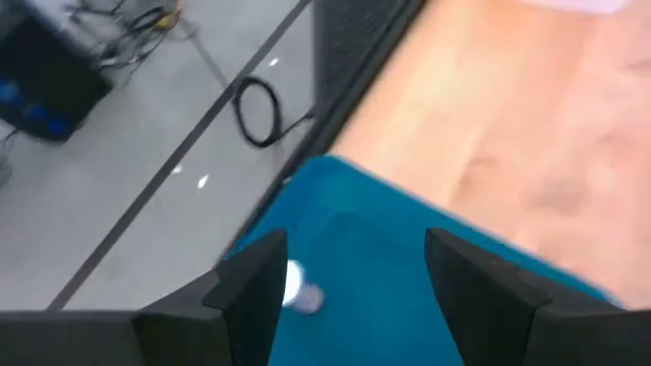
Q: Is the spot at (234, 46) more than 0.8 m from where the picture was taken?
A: yes
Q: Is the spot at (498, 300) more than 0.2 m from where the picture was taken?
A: no
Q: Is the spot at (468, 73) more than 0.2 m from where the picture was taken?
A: yes
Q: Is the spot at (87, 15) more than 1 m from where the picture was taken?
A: yes
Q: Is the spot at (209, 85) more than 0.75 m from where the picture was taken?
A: yes
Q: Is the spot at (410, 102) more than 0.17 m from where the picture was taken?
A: yes
